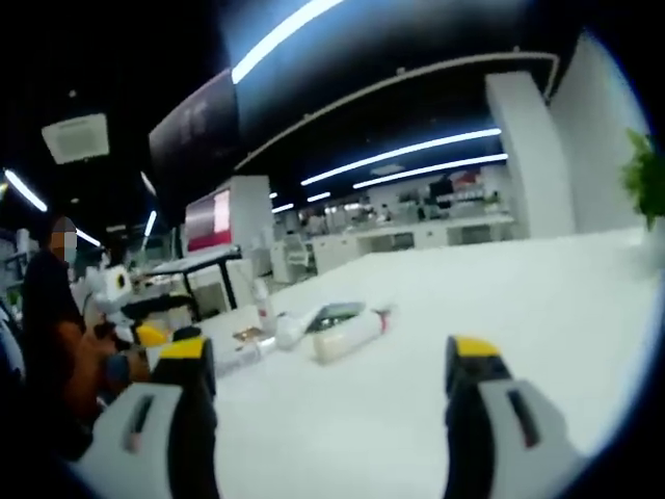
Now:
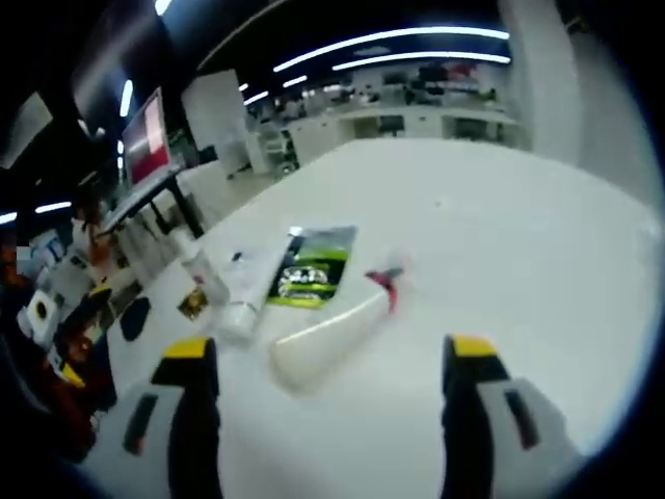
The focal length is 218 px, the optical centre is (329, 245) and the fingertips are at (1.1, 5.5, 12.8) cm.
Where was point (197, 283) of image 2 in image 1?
[260, 315]
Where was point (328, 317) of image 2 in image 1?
[350, 324]
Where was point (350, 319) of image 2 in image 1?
[359, 326]
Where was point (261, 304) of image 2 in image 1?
[303, 331]
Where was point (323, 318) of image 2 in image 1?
[347, 324]
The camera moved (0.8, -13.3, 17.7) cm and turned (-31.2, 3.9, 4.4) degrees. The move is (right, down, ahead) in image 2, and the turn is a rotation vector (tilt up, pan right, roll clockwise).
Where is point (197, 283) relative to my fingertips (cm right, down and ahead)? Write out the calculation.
In image 1: (260, 315)
Lens distortion: large, but it mostly cancels out here
Corrected for the turn = (260, 315) rotated by (31.2, -3.9, -4.4) degrees = (246, 199)
Shift in y = 199 - 283 = -84 px
Pixels from centre = 199 - 245 = -46 px
Depth = (focal length · move down - pixels from centre · move ahead) / shift = (218 · (-13.3) - (-46) · 17.7) / (-84) = (-2899.4 - (-814.2)) / (-84) = -2085.2 / (-84) = 24.8 cm
Right of the camera ≈ -17.5 cm
Down from the camera ≈ 5.0 cm
From the fingertips = (right, down, depth) - fingertips = (-17.5, 5.0, 24.8) - (1.1, 5.5, 12.8) = (-18.6, -0.5, 12.0) cm
Between the fingers? no
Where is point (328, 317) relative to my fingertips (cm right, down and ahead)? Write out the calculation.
In image 1: (350, 324)
Lens distortion: small
Corrected for the turn = (350, 324) rotated by (31.2, -3.9, -4.4) degrees = (335, 200)
Shift in y = 200 - 317 = -117 px
Pixels from centre = 200 - 245 = -45 px
Depth = (focal length · move down - pixels from centre · move ahead) / shift = (218 · (-13.3) - (-45) · 17.7) / (-117) = (-2899.4 - (-796.5)) / (-117) = -2102.9 / (-117) = 18.0 cm
Right of the camera ≈ -0.1 cm
Down from the camera ≈ 6.2 cm
From the fingertips = (right, down, depth) - fingertips = (-0.1, 6.2, 18.0) - (1.1, 5.5, 12.8) = (-1.2, 0.7, 5.2) cm
Between the fingers? no
